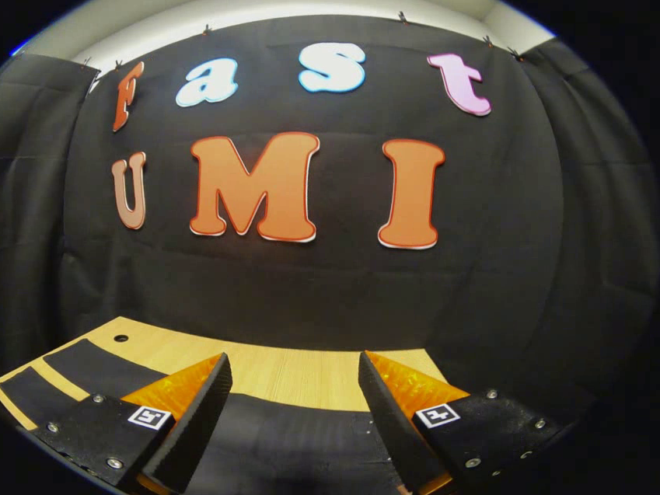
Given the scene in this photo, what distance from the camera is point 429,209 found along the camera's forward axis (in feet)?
2.00

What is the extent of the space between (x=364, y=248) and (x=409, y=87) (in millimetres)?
553

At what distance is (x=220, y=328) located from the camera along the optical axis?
2.348 ft

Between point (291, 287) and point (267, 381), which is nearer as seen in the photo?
point (267, 381)

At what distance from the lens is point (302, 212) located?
619mm

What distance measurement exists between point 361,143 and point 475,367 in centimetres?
93.0

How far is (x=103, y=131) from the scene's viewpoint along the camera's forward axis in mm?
586

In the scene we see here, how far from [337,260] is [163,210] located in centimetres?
56.4

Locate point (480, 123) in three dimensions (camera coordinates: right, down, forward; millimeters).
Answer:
(478, -419, 567)

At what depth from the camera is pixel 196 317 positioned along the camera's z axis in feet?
2.34

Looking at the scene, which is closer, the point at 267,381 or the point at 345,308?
the point at 267,381

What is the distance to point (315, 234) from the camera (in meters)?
0.63

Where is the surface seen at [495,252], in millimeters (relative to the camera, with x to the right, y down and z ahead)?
(518, 18, 650)

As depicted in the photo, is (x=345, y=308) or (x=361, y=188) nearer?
(x=361, y=188)

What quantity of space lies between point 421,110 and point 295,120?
355mm

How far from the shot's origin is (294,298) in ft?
2.23

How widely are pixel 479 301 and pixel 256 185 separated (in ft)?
2.57

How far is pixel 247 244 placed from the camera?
64.7cm

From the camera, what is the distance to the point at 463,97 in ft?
1.82

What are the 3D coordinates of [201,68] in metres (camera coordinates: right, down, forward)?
(-0.410, -0.723, 0.568)

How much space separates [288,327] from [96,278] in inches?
34.11
